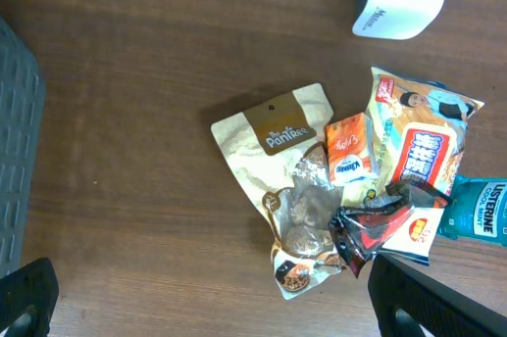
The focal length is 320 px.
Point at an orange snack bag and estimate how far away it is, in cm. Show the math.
Pixel: (353, 165)
Edges: (347, 118), (355, 181)
Size in the image = √((355 - 347)² + (181 - 118)²) = 64 px
Real size ≈ 7.4 cm
Depth = focal length × real size / size in the image = 320 × 7.4 / 64 = 37.0 cm
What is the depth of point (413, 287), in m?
0.08
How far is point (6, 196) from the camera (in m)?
0.33
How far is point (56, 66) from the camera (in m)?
0.41
